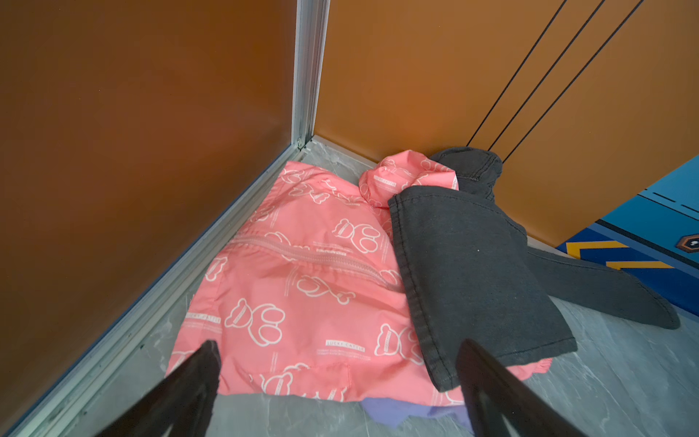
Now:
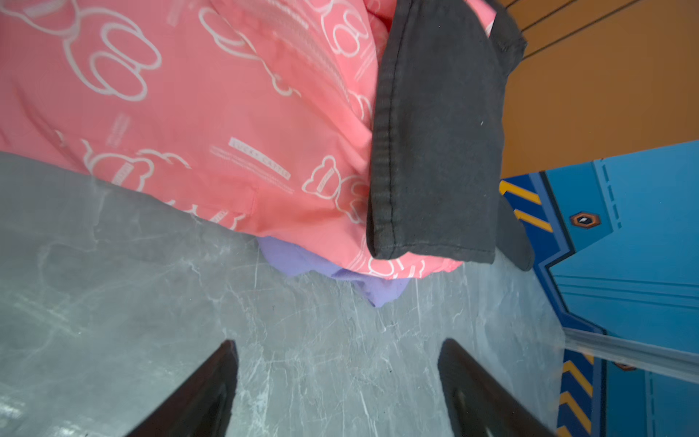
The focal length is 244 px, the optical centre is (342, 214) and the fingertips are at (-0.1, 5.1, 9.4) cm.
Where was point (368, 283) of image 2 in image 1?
[458, 413]
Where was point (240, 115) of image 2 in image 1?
[327, 325]
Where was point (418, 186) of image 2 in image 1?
[450, 321]
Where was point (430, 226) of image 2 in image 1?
[475, 347]
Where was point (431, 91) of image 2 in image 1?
[430, 250]
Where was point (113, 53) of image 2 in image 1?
[266, 323]
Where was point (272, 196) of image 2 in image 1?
[359, 367]
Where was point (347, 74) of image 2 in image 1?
[377, 261]
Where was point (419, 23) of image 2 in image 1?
[405, 213]
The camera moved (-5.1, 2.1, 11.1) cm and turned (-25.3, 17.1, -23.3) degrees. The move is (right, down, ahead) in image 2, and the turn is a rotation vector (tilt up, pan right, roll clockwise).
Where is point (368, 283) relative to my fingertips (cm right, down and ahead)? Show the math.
Same point in image 1: (458, 413)
Lens distortion: small, but non-square pixels can throw off triangulation
Depth by eye: about 22.2 cm
Right of the camera: about 2.4 cm
Down from the camera: about 5.8 cm
From the fingertips = (right, down, depth) - fingertips = (2.4, 5.8, 22.2) - (-0.1, 5.1, 9.4) = (2.5, 0.7, 12.8) cm
Between the fingers? no
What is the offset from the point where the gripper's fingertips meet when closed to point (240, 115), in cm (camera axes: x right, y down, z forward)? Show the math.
Same point in image 1: (327, 325)
Lens distortion: small, but non-square pixels can throw off triangulation
Depth by eye: about 14.9 cm
Right of the camera: about -6.2 cm
Down from the camera: about -5.6 cm
From the fingertips = (right, down, depth) - fingertips = (-6.2, -5.6, 14.9) - (-0.1, 5.1, 9.4) = (-6.1, -10.7, 5.5) cm
Between the fingers? no
